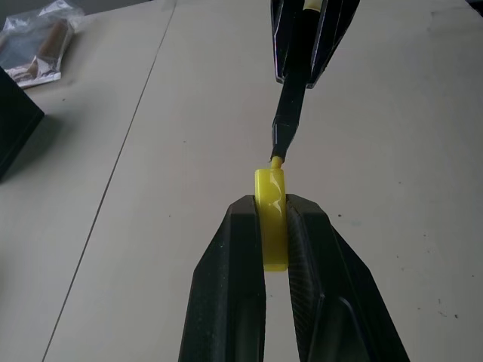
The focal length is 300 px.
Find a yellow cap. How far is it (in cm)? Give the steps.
Pixel: (269, 179)
Edges: (269, 169), (273, 271)
Apparent size = √((273 - 269)² + (271 - 169)²) = 102 px
Real size ≈ 3.1 cm
Distance from the camera = focal length × real size / apparent size = 300 × 3.1 / 102 = 9.1 cm
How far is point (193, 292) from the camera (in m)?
0.065
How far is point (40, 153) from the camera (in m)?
0.331
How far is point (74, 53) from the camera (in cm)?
46.4
